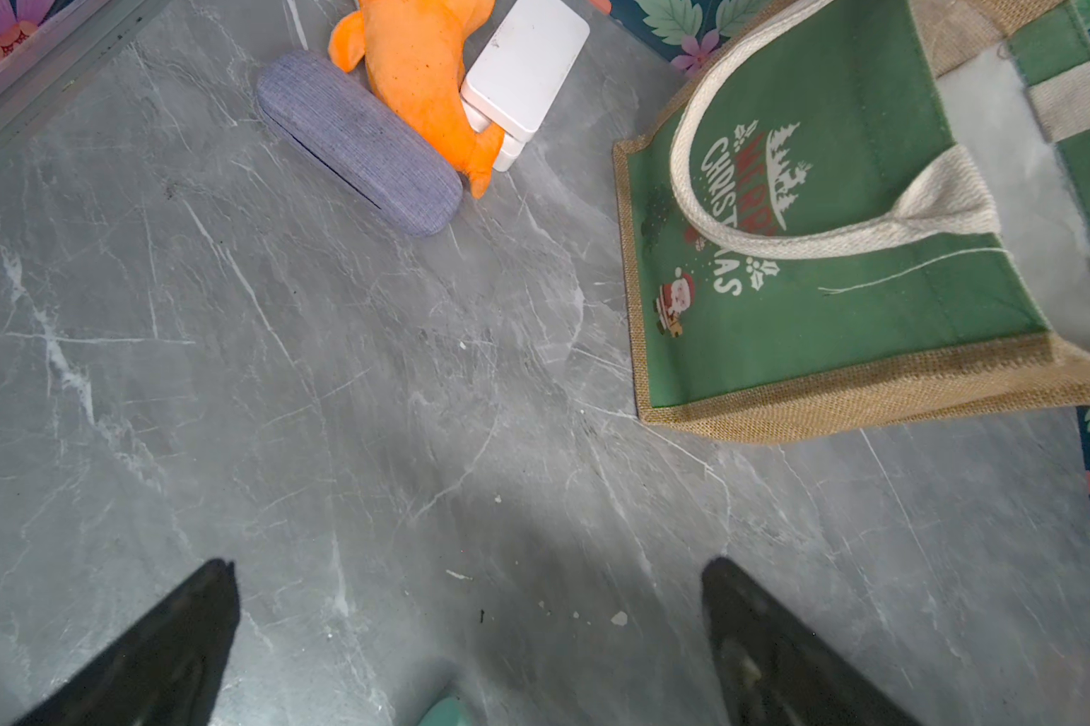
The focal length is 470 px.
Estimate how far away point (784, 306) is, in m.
0.284
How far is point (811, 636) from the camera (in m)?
0.073
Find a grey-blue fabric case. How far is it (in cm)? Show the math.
Position in the image: (318, 109)
Edges: (334, 173), (387, 107)
Size in pixels = √((387 - 334)² + (173 - 107)²) = 85 px
Physical size ≈ 5.9 cm
Depth = focal length × physical size / size in pixels = 470 × 5.9 / 85 = 32.6 cm
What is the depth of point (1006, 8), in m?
0.317
